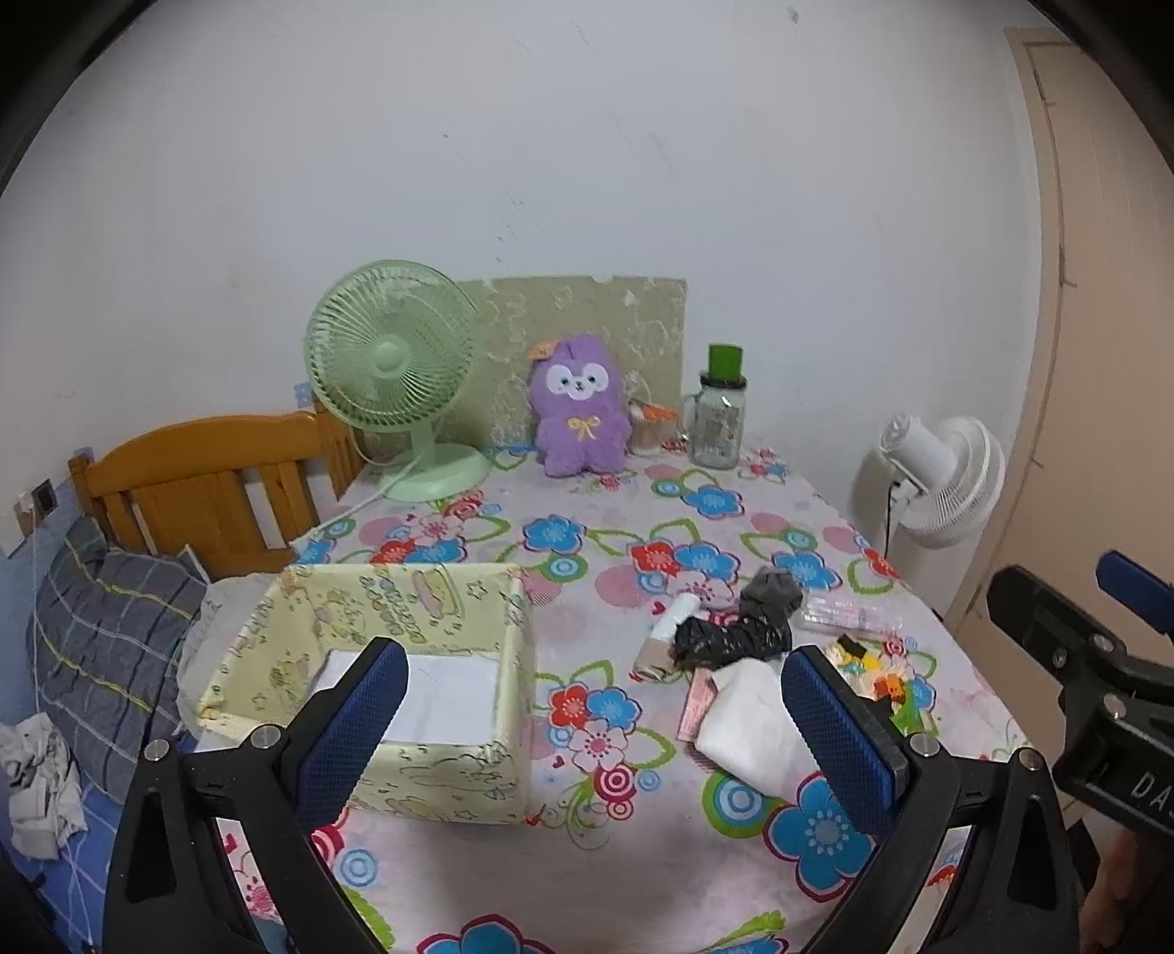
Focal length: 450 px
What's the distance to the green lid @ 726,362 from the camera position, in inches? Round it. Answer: 24 inches.
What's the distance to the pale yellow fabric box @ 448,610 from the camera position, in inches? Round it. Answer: 13 inches.
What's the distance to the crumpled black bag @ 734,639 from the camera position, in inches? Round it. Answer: 13 inches.
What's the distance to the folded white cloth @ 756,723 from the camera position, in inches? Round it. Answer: 10 inches.
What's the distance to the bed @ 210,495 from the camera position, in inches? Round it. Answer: 27 inches.
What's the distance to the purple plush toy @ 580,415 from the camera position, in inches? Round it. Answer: 25 inches.
